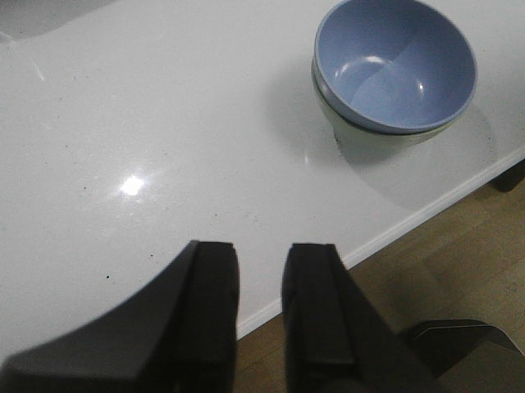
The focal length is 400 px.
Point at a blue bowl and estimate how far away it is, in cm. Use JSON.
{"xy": [394, 65], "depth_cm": 38.2}
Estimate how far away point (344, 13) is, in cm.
34.7
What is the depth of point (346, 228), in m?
0.337
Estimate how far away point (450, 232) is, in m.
1.123
